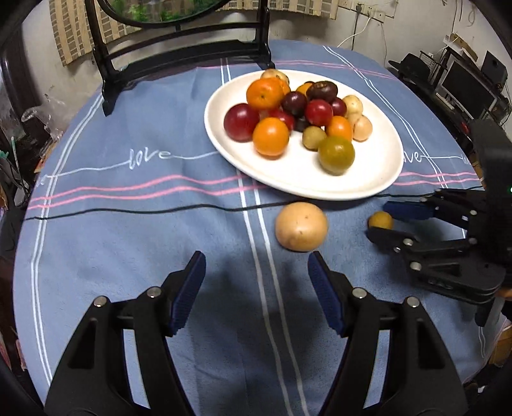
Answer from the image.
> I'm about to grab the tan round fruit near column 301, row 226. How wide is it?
44 millimetres.
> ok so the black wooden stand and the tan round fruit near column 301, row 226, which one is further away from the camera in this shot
The black wooden stand.
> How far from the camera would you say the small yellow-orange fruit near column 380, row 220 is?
162 millimetres.
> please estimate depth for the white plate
191 millimetres.
